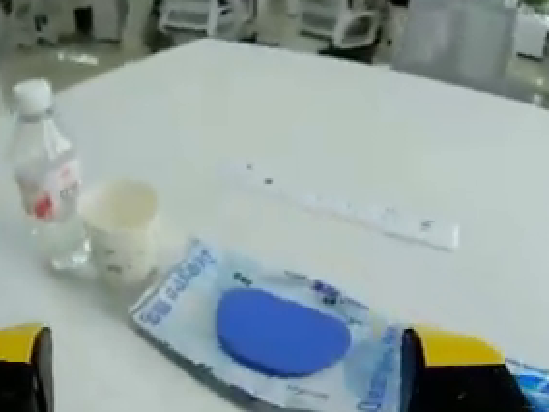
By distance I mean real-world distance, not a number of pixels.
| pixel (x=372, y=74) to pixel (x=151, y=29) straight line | 3.04 m |
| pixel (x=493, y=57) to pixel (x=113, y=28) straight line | 3.76 m |
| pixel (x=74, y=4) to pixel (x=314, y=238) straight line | 4.85 m |
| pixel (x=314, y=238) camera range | 0.42 m |
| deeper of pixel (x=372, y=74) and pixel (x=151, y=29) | pixel (x=151, y=29) |
